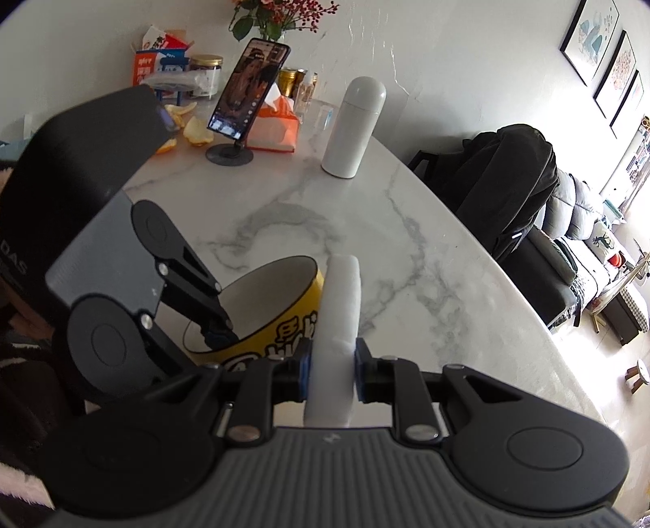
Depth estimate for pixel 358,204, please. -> 48 centimetres
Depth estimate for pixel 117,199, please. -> 13 centimetres
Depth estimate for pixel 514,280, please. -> 102 centimetres
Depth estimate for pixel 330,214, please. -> 43 centimetres
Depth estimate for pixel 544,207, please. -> 148 centimetres
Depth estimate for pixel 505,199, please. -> 86 centimetres
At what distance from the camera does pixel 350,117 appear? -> 44 centimetres
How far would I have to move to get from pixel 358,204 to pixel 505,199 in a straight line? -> 66 centimetres
